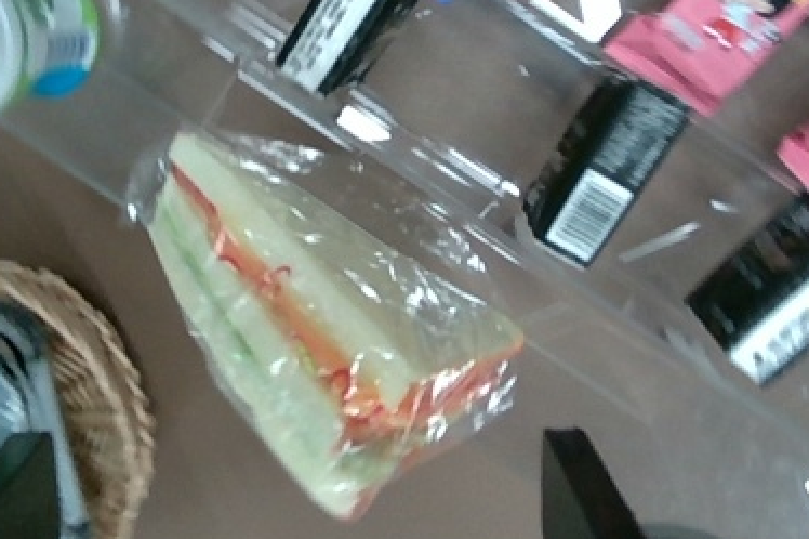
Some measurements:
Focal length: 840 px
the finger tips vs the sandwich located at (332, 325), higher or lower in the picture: lower
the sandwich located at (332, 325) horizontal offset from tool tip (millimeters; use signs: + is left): -1
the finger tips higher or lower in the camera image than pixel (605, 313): lower
